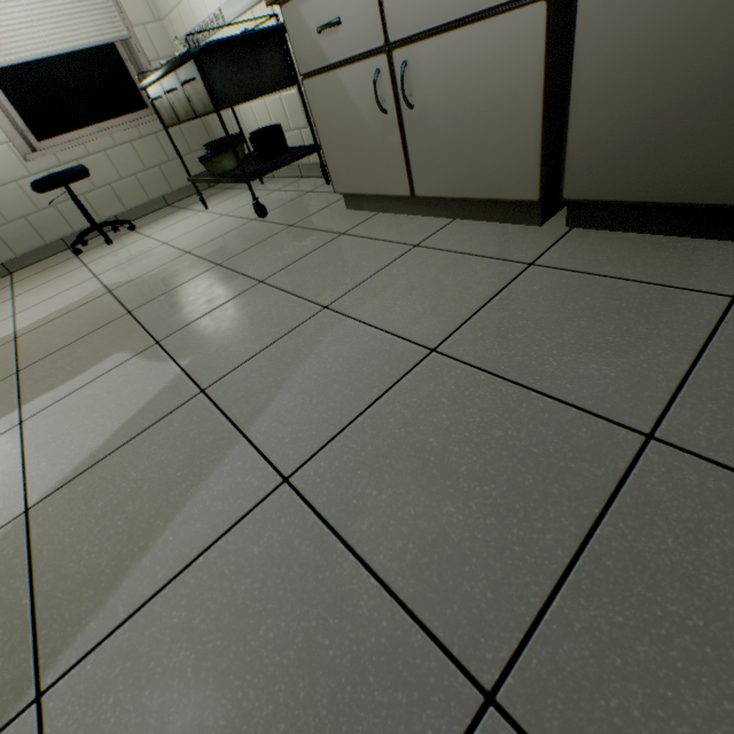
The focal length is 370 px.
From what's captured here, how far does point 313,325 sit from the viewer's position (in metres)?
1.26

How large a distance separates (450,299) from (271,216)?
1806 mm

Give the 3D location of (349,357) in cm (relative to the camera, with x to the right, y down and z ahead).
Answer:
(-5, -3, 107)

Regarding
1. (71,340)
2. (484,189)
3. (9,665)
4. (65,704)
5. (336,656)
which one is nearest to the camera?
(336,656)

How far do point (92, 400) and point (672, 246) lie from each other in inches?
75.0

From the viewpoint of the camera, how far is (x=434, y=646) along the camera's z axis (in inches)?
20.2

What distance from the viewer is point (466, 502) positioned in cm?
66

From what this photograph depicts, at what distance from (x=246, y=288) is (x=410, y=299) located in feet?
2.70

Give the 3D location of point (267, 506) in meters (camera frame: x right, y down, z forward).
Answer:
(-0.20, 0.29, 0.76)

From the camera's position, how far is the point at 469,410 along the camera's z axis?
81 cm

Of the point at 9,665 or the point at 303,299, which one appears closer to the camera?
the point at 9,665

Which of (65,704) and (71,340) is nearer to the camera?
(65,704)

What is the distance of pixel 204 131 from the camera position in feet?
12.7

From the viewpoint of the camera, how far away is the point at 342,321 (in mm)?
1229

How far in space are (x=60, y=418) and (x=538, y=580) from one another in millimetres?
1454

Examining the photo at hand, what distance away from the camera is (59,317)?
202 cm

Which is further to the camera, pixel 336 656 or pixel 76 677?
pixel 76 677

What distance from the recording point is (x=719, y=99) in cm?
86

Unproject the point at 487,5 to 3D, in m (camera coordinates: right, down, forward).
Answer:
(0.35, -1.04, 1.06)

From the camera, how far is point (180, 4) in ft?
9.91

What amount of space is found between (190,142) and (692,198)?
14.3 feet

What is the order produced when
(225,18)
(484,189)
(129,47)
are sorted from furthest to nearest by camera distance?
(129,47) > (225,18) > (484,189)

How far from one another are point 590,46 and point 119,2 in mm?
4131
